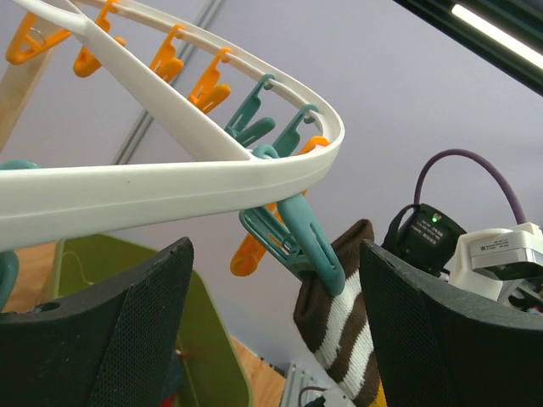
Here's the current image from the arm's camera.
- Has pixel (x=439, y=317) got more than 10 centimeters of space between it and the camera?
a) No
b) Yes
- a) No
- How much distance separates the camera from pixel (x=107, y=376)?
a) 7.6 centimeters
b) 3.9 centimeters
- a) 7.6 centimeters
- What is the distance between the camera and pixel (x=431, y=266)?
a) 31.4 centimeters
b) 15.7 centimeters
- a) 31.4 centimeters
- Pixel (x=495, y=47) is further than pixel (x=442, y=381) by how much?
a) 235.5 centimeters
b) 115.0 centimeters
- a) 235.5 centimeters
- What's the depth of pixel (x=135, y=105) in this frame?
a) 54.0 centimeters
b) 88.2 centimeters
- b) 88.2 centimeters
